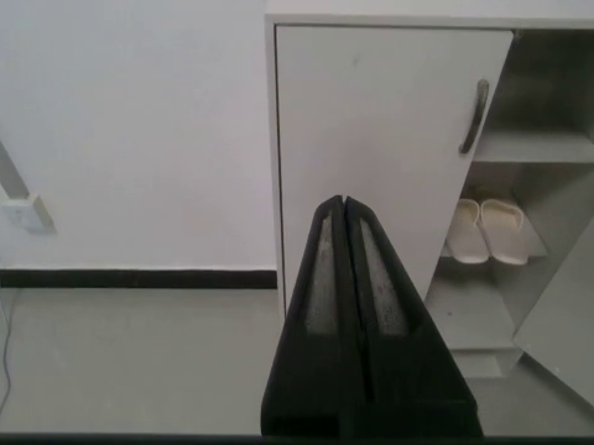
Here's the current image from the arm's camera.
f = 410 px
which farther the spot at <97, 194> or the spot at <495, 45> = spot at <97, 194>
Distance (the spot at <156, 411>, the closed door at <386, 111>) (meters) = 0.736
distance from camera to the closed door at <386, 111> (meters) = 0.433
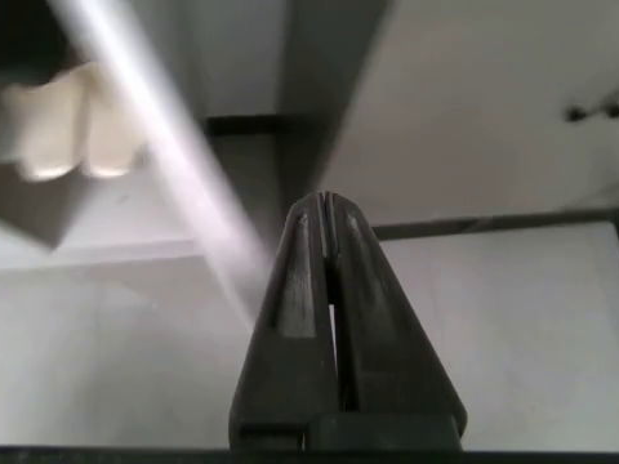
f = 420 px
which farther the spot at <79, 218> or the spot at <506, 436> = spot at <506, 436>
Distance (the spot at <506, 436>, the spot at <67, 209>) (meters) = 0.936
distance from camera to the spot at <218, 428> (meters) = 0.762
